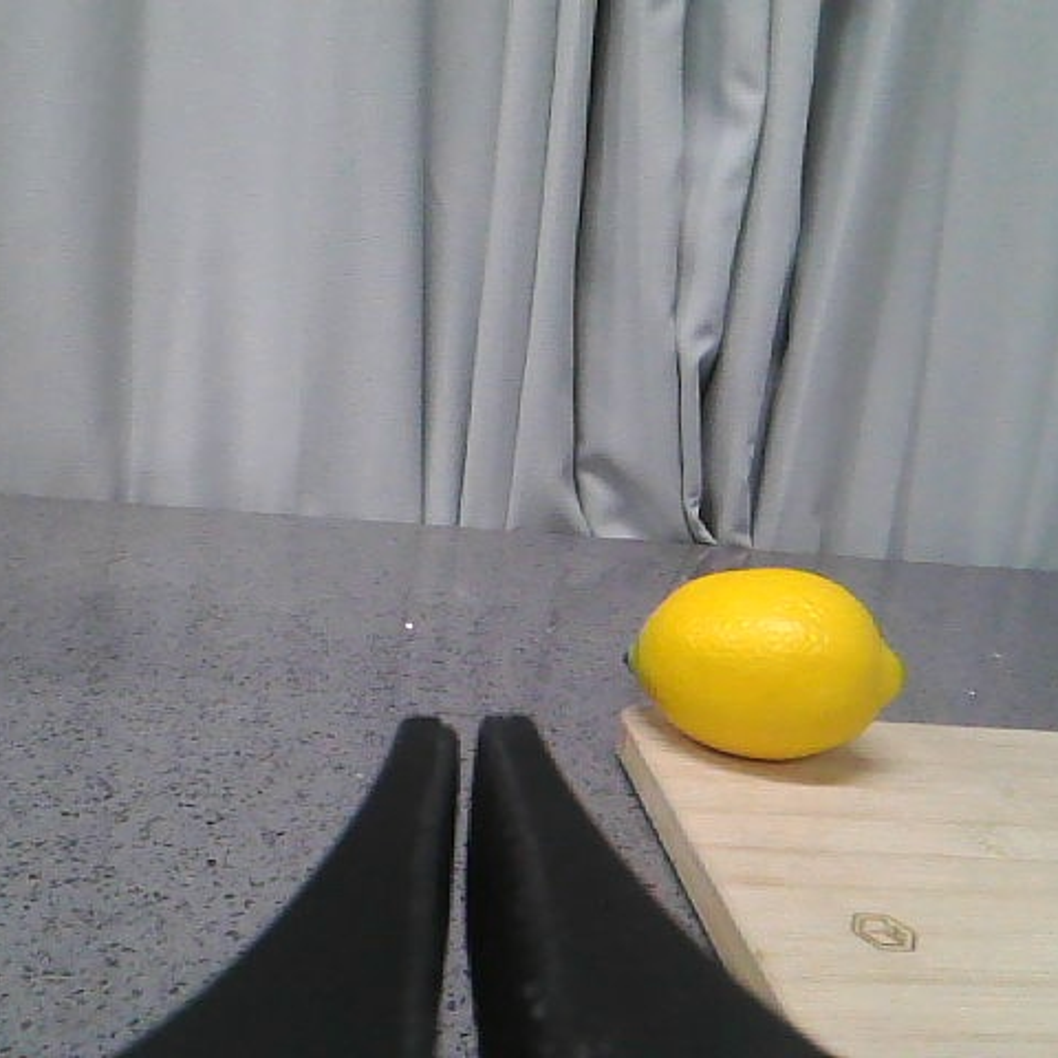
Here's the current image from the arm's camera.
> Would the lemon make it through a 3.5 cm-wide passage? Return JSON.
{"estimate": false}
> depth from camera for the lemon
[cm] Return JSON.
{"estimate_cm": 35.6}
